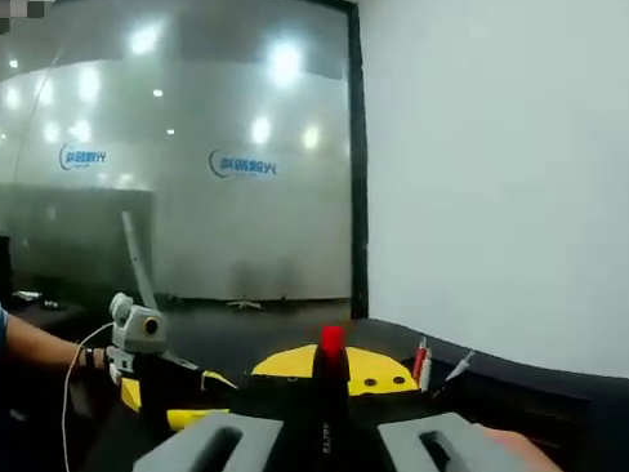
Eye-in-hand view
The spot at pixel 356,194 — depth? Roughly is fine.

1024 mm.

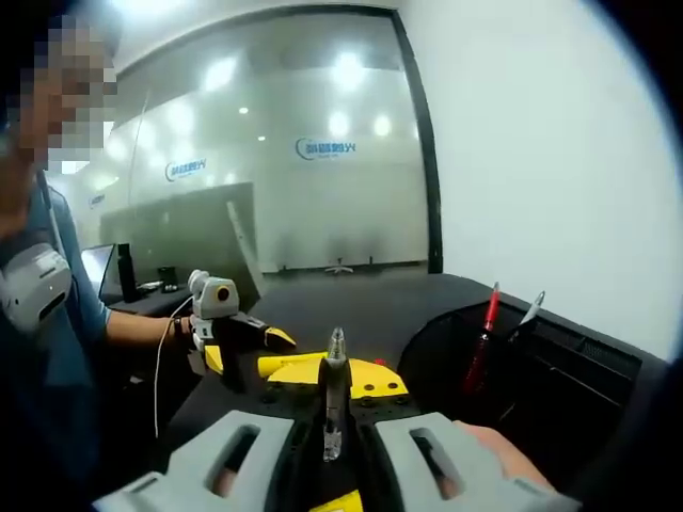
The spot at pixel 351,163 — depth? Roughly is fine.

858 mm.

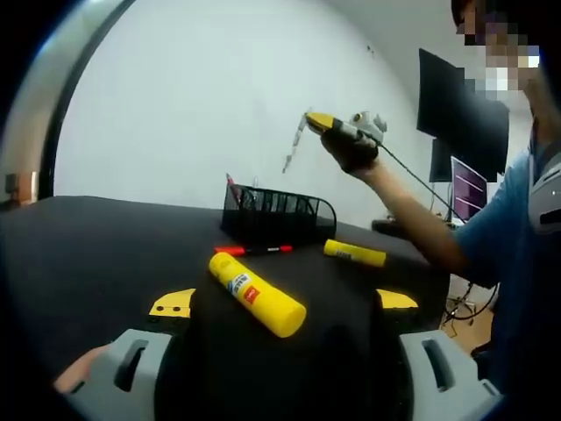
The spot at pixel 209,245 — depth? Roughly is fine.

274 mm.

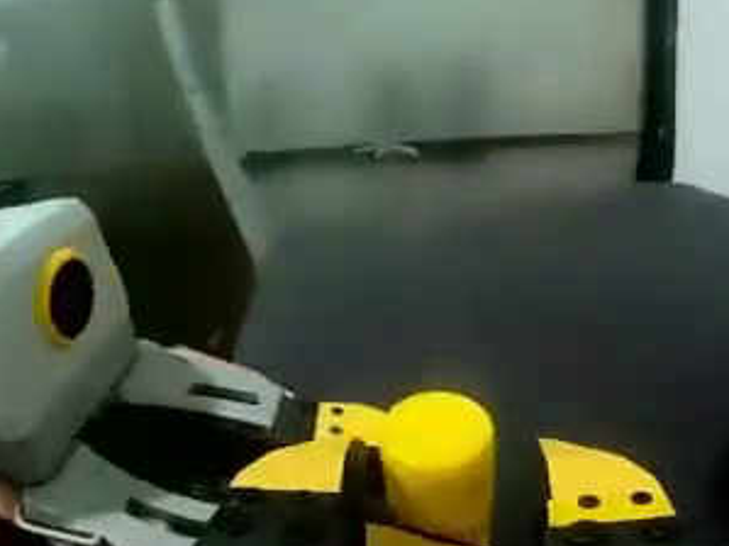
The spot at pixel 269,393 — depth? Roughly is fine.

178 mm.

